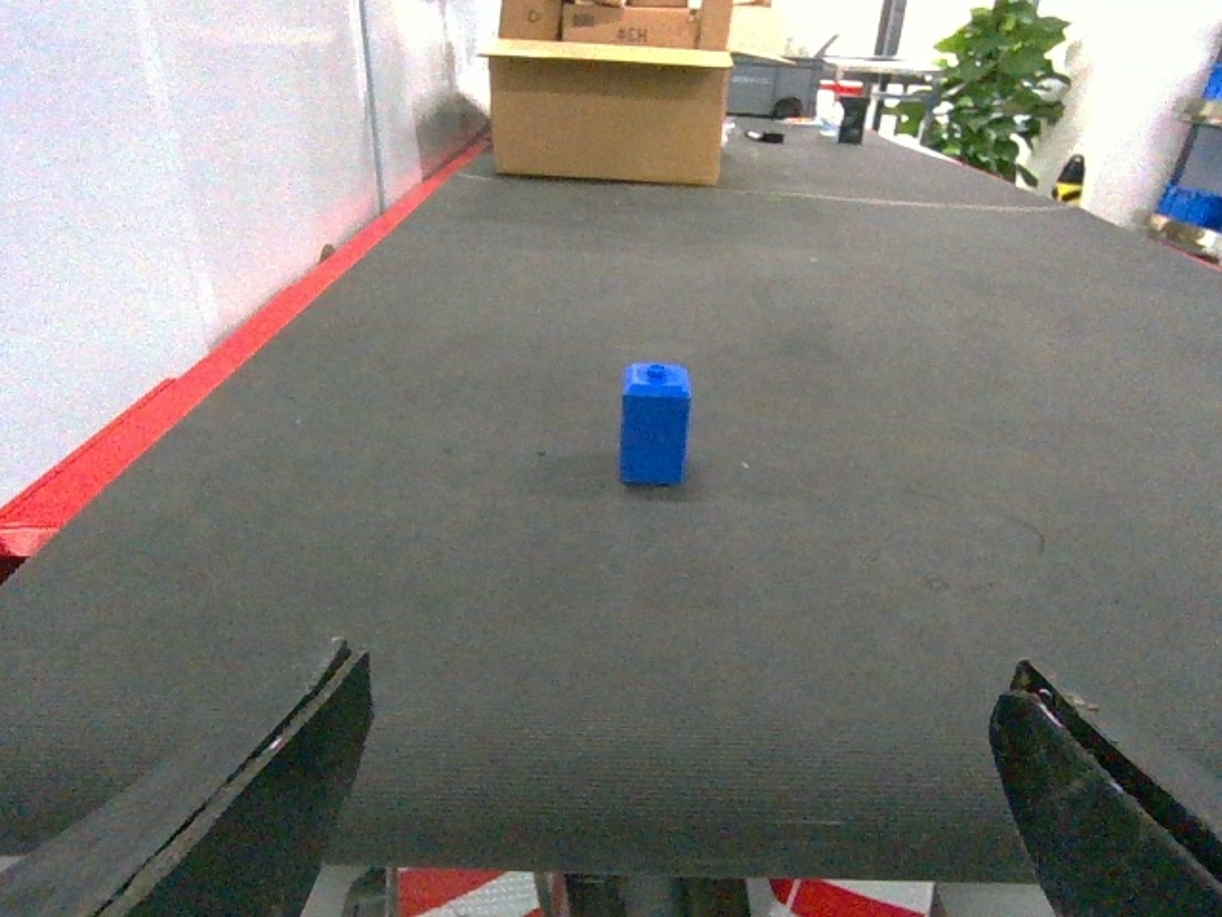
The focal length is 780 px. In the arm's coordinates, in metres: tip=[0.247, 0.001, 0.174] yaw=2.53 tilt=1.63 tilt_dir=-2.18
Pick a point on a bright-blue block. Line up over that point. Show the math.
Bright-blue block: pixel (652, 430)
Where the gripper would land: below the picture
Gap right in the picture ~ 0.015 m
Gap up in the picture ~ 0.407 m
Picture right, in the arm's axes = (cos(yaw), sin(yaw)) = (cos(2.53), sin(2.53)) = (-0.819, 0.574)
Picture up, in the arm's axes = (-sin(yaw), cos(yaw)) = (-0.574, -0.819)
Move = gap right * picture right + gap up * picture up = 0.015 * (-0.819, 0.574) + 0.407 * (-0.574, -0.819) = (-0.246, -0.325) m
Goal = tip + move = (0.247, 0.001) + (-0.246, -0.325) = (0.001, -0.324) m
Length of the move = sqrt((-0.246)**2 + (-0.325)**2) = 0.408 m
Already lined up (within 0.02 m)? 0.408 >= 0.02, so no
